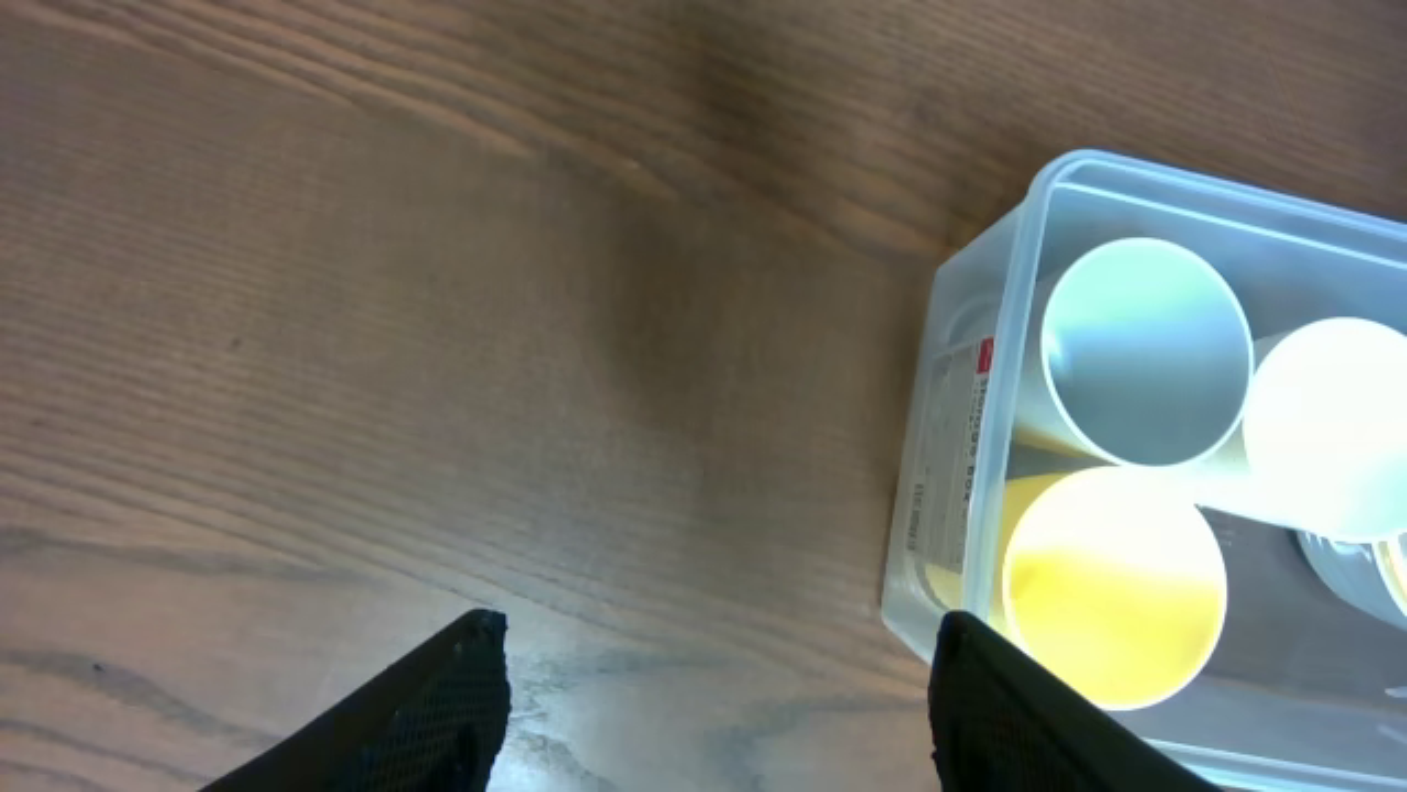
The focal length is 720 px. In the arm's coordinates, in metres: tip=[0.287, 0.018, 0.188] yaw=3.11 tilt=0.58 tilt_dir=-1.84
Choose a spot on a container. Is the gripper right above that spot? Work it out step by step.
Container: at (1287, 718)
Going straight down, the gripper lands at: (629, 530)
Offset right in the picture ~ 0.300 m
Offset up in the picture ~ -0.086 m
Picture right, in the arm's axes = (cos(yaw), sin(yaw)) = (cos(3.11), sin(3.11)) = (-1.000, 0.032)
Picture up, in the arm's axes = (-sin(yaw), cos(yaw)) = (-0.032, -1.000)
Move = offset right * picture right + offset up * picture up = 0.300 * (-1.000, 0.032) + (-0.086) * (-0.032, -1.000) = (-0.297, 0.096) m
New position = tip + move = (0.287, 0.018) + (-0.297, 0.096) = (-0.010, 0.114) m
Distance to move = sqrt((-0.297)**2 + 0.096**2) = 0.312 m
Lined up (within 0.02 m)? 0.312 >= 0.02, so no
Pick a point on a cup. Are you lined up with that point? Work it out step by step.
Cup: at (1135, 370)
Going straight down, the gripper lands at: (629, 530)
Offset right in the picture ~ 0.177 m
Offset up in the picture ~ 0.062 m
Picture right, in the arm's axes = (cos(yaw), sin(yaw)) = (cos(3.11), sin(3.11)) = (-1.000, 0.032)
Picture up, in the arm's axes = (-sin(yaw), cos(yaw)) = (-0.032, -1.000)
Move = offset right * picture right + offset up * picture up = 0.177 * (-1.000, 0.032) + 0.062 * (-0.032, -1.000) = (-0.179, -0.056) m
New position = tip + move = (0.287, 0.018) + (-0.179, -0.056) = (0.108, -0.038) m
Distance to move = sqrt((-0.179)**2 + (-0.056)**2) = 0.188 m
Lined up (within 0.02 m)? 0.188 >= 0.02, so no
